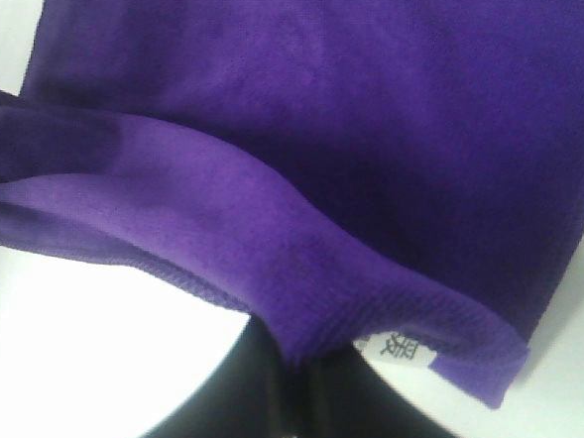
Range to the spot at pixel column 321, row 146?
Approx. 19 cm
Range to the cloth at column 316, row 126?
Approx. 19 cm
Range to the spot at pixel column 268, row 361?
Approx. 9 cm
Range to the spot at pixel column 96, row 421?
Approx. 30 cm
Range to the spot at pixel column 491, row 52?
Approx. 16 cm
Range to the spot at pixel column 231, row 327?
Approx. 24 cm
